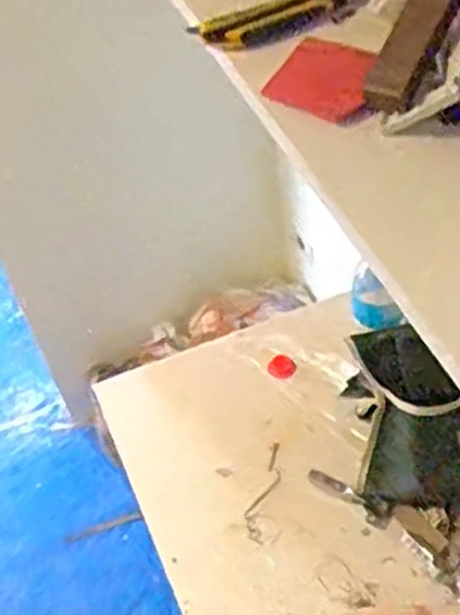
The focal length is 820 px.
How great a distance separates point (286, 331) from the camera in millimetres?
1308

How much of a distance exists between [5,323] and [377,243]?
7.079ft

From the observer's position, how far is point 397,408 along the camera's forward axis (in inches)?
41.17

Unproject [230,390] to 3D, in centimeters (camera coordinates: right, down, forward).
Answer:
(0.1, 12.8, 124.8)

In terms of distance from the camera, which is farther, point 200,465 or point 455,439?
point 200,465

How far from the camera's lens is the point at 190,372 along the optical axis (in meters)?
1.289

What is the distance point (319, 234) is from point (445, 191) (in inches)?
53.83

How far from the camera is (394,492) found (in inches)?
41.92

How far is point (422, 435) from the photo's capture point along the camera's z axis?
1.043 m

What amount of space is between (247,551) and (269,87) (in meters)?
0.652

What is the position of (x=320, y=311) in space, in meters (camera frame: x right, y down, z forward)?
(0.143, 0.009, 1.296)

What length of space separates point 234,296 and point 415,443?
1177 mm

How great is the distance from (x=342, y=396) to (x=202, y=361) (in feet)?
0.796

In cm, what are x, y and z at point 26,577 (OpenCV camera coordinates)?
(-53.8, 71.7, 215.5)

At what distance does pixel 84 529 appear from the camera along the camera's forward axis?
84.88 inches

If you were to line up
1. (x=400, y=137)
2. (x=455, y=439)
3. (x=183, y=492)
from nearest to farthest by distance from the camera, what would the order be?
(x=400, y=137) < (x=455, y=439) < (x=183, y=492)

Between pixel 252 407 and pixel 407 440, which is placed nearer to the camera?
pixel 407 440

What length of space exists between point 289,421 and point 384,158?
0.597m

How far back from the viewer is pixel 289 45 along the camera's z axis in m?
0.749

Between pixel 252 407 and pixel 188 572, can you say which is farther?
pixel 252 407

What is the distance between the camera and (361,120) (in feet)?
2.147

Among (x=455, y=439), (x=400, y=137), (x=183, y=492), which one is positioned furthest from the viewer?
(x=183, y=492)
